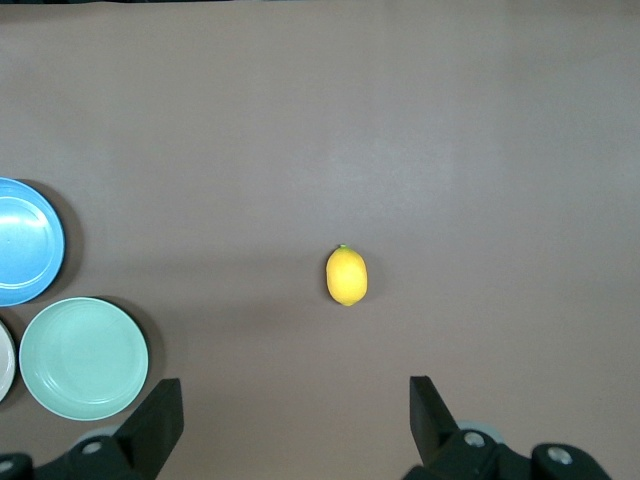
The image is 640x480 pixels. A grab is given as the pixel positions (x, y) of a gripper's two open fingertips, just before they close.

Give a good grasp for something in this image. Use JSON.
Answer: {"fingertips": [[320, 275], [371, 275]]}

